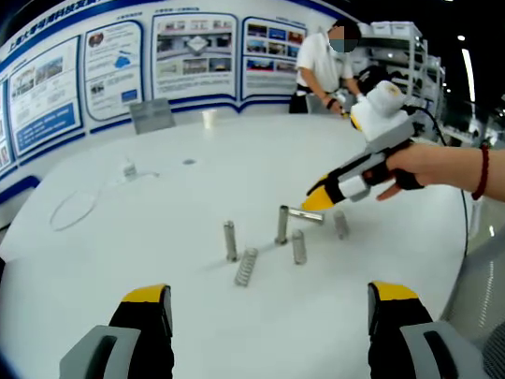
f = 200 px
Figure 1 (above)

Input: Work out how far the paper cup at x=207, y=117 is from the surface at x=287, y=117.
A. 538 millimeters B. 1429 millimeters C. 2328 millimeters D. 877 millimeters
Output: A
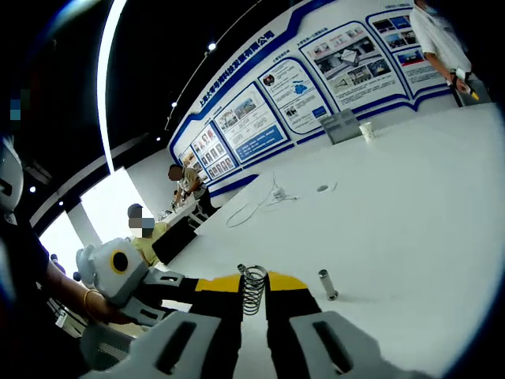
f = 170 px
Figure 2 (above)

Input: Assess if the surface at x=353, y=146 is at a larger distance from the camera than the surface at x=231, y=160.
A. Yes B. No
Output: B
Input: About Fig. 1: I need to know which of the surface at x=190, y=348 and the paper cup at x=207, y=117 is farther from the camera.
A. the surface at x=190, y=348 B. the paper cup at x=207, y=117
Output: B
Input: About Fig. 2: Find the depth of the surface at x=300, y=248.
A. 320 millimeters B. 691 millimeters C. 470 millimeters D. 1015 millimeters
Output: A
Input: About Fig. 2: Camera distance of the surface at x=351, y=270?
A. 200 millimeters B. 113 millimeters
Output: A
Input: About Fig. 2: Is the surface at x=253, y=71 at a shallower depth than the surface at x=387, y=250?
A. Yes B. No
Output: B
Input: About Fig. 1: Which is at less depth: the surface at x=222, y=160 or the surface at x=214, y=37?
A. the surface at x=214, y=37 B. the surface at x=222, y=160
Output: B
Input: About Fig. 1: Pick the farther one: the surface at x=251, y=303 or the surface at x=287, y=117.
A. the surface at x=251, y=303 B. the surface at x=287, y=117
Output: B
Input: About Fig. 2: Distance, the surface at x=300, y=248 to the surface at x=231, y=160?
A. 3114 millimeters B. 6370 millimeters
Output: A
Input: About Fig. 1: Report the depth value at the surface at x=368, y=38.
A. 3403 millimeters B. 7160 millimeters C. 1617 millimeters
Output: C
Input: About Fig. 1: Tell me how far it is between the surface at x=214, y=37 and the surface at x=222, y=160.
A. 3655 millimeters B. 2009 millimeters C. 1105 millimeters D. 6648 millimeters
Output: B
